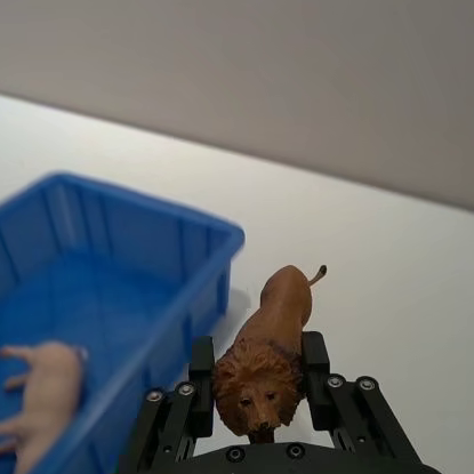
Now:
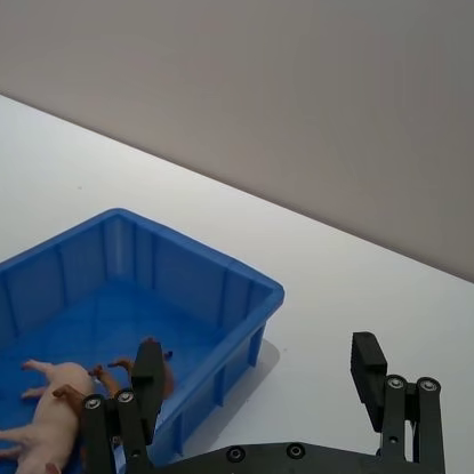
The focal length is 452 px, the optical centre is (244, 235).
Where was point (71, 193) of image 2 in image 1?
[12, 169]
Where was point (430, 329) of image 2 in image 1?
[398, 253]
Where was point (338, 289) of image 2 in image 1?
[303, 227]
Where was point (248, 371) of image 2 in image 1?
[219, 320]
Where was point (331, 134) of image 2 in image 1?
[276, 68]
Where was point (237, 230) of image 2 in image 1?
[192, 182]
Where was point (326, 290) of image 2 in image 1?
[290, 229]
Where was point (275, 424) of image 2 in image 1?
hidden
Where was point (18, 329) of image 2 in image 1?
out of view
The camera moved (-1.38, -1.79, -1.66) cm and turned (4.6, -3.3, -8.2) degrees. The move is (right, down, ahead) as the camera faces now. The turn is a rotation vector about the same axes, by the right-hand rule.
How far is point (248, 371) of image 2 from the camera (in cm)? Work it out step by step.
In image 1: (219, 320)
Lens distortion: small
Corrected for the turn = (219, 320) rotated by (-4.6, 3.3, 8.2) degrees = (230, 355)
Shift in x = 230 - 248 = -18 px
Pixels from centre = 230 - 244 = -14 px
Depth = (focal length * move right - pixels from centre * move ahead) / shift = (452 * (-1.38) - (-14) * (-1.66)) / (-18) = (-623.76 - 23.24) / (-18) = -647 / (-18) = 35.9 cm
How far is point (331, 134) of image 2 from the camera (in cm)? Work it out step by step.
In image 1: (276, 68)
Lens distortion: small
Corrected for the turn = (276, 68) rotated by (-4.6, 3.3, 8.2) degrees = (322, 115)
Shift in y = 115 - 134 = -19 px
Pixels from centre = 115 - 235 = -120 px
Depth = (focal length * move down - pixels from centre * move ahead) / shift = (452 * (-1.79) - (-120) * (-1.66)) / (-19) = (-809.08 - 199.2) / (-19) = -1008.28 / (-19) = 53.1 cm
